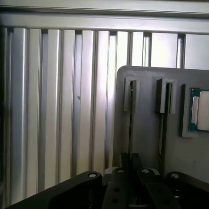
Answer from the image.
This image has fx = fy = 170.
* **distance from camera to the ram located at (131, 126):** 7 in
* **the grey holder located at (146, 135) distance from viewpoint:** 8 in
* **the spot at (182, 102) depth estimate:** 7 in
* **the spot at (63, 172) depth value:** 8 in
* **range to the spot at (58, 10):** 8 in
